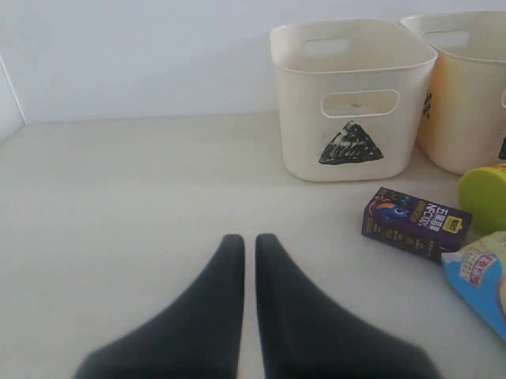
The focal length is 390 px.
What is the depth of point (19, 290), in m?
0.38
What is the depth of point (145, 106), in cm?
70.9
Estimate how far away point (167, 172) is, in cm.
54.5
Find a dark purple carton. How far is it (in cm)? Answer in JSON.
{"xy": [425, 228], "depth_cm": 35.7}
